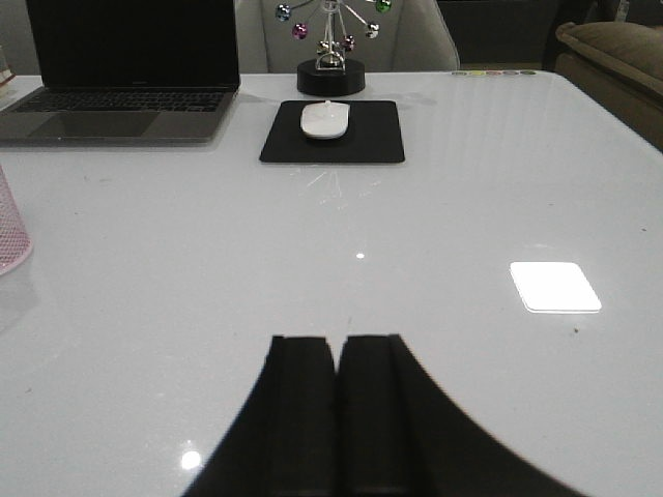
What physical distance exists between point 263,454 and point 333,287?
0.310m

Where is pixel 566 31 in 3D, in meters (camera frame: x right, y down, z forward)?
(0.716, -0.616, 1.548)

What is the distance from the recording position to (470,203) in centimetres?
48.7

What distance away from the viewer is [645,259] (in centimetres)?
40.9

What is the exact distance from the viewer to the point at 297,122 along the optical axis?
0.667 metres

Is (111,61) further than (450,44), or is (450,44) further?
(450,44)

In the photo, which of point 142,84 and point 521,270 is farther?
point 142,84

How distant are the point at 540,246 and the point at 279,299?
22.2 cm

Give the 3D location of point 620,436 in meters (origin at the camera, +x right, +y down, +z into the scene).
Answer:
(0.157, 0.108, 0.277)

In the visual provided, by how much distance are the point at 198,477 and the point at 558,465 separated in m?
0.251

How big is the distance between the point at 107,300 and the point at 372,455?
0.339 m

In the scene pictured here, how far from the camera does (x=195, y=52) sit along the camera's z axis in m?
0.762

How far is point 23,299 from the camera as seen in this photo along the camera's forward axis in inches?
14.86

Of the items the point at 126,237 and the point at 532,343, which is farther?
the point at 126,237

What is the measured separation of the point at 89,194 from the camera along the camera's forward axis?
0.513 metres

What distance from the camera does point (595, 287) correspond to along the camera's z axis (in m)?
0.381

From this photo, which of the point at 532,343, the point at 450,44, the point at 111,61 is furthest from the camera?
the point at 450,44

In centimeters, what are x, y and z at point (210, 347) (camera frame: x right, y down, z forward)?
(-7.7, 7.3, 33.5)

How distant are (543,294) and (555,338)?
45 millimetres

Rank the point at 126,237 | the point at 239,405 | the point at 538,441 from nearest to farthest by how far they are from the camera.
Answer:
the point at 538,441 < the point at 239,405 < the point at 126,237

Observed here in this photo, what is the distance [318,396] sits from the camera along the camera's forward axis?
93 millimetres

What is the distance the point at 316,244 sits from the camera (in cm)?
43.2

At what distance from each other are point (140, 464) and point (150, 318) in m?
0.114
